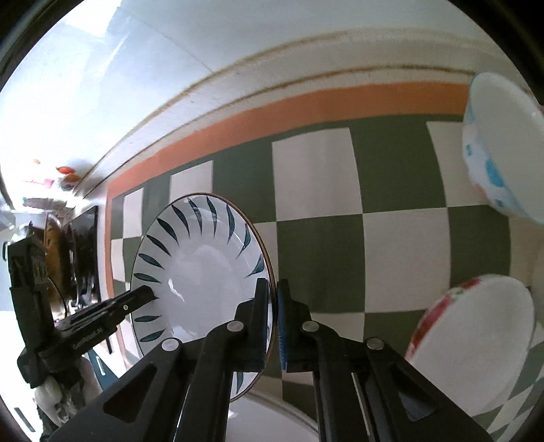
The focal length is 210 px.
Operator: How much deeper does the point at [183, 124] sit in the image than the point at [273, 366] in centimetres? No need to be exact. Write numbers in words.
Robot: Six centimetres.
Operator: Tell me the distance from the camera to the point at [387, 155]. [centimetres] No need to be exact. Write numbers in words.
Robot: Fourteen centimetres.
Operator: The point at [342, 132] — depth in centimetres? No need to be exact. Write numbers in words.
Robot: Sixteen centimetres.
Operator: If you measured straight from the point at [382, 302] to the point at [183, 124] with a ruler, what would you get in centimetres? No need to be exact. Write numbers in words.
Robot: Thirty-one centimetres.
